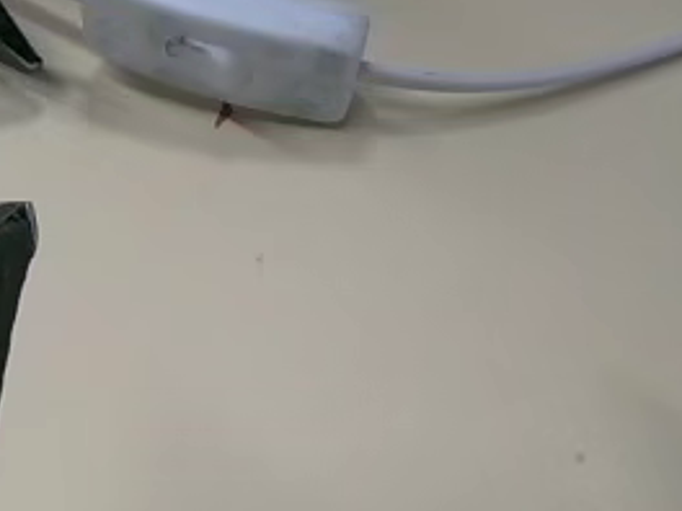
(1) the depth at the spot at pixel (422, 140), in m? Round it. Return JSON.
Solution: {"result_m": 0.22}
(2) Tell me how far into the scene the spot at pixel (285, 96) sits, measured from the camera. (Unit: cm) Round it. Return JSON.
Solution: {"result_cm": 21}
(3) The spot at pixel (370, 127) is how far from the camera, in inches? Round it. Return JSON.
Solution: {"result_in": 9}
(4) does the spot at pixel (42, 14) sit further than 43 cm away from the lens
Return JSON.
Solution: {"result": false}
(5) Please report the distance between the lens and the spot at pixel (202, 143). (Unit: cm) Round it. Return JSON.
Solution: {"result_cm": 22}
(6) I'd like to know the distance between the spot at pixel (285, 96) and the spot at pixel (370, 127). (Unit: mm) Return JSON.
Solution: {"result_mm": 20}
